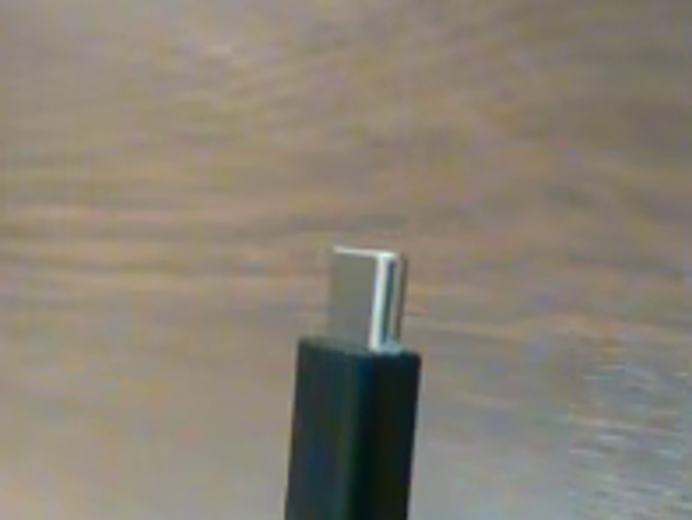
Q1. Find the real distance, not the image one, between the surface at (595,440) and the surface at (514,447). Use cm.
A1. About 1.5cm, straight-line.

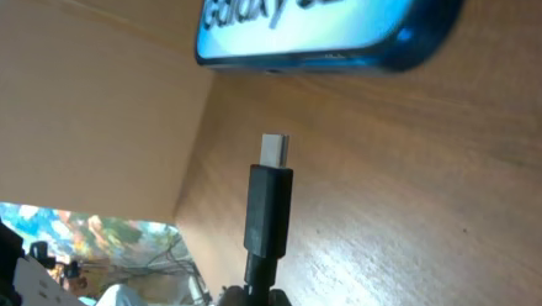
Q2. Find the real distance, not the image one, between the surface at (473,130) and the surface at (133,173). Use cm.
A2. About 70.7cm, straight-line.

